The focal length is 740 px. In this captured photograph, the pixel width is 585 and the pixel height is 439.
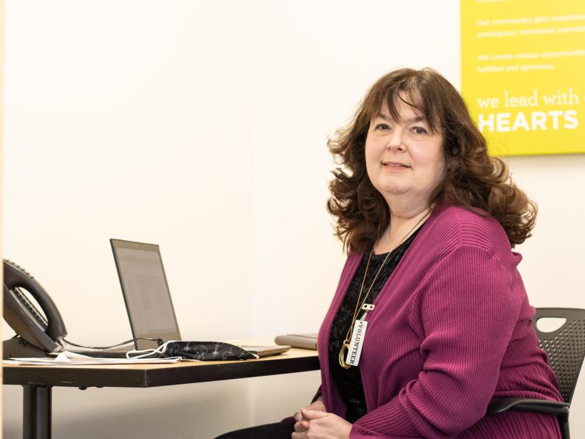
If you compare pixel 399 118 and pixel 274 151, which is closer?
pixel 399 118

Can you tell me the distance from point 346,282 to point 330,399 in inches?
12.3

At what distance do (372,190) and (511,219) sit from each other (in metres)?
0.48

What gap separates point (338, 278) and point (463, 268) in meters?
1.62

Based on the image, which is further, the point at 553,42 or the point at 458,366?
the point at 553,42

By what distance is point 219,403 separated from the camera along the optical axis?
121 inches

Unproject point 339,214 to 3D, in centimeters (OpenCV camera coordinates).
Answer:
(14, -1, 220)

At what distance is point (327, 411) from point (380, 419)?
0.33 meters

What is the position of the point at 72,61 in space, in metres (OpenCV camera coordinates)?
(-0.69, -0.50, 2.34)

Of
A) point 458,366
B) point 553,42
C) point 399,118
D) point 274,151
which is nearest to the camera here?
point 458,366

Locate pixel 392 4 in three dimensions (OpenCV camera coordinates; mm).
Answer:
(415, -893, 3080)

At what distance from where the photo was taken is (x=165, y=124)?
2789 millimetres

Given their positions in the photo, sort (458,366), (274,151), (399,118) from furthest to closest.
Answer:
(274,151)
(399,118)
(458,366)

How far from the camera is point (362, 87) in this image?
3114 mm

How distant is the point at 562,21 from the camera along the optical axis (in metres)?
2.76

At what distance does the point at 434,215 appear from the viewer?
1.76m

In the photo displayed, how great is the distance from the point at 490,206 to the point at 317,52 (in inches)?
65.4

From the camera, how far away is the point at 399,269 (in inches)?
68.2

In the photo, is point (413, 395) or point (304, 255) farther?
point (304, 255)

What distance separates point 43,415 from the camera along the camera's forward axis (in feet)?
5.54

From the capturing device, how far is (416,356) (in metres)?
1.61

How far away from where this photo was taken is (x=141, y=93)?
2.67 metres

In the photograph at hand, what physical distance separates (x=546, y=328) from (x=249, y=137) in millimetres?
1474
